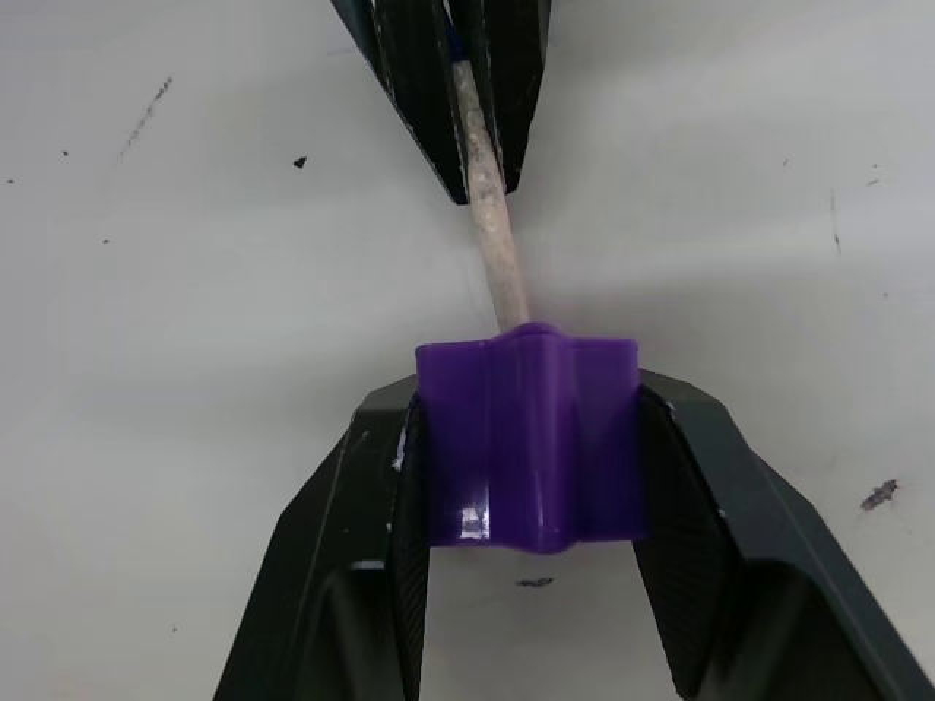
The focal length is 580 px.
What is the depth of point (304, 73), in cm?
11.0
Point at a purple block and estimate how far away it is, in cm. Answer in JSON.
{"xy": [531, 408], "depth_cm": 7.5}
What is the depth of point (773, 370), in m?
0.099
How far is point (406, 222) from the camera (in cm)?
10.5
